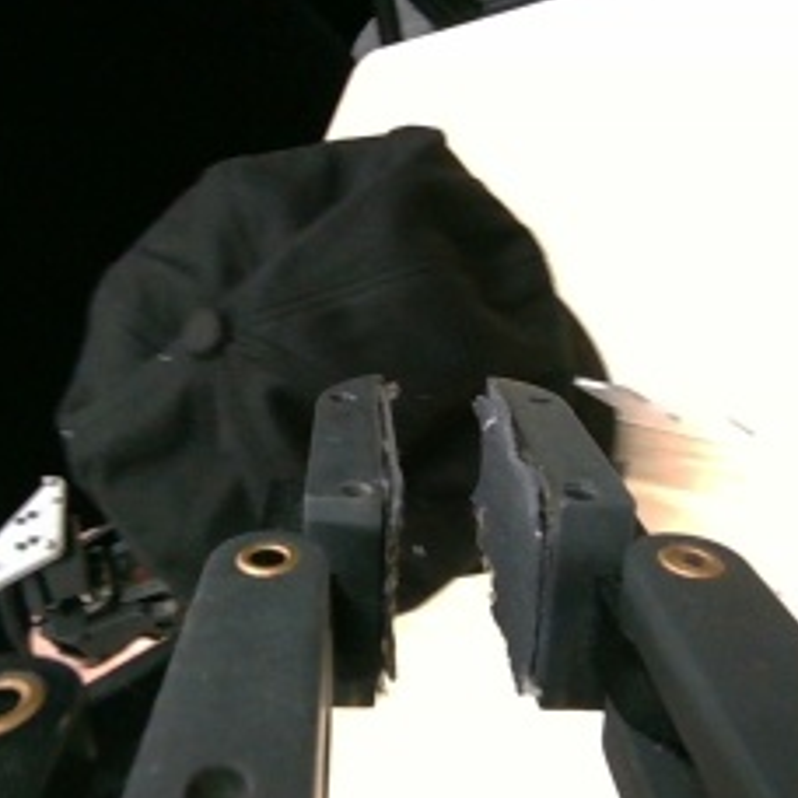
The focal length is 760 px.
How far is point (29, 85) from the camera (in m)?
1.148
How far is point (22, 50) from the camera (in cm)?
113.4
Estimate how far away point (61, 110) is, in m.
1.183
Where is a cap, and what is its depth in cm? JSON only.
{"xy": [306, 362], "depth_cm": 28.4}
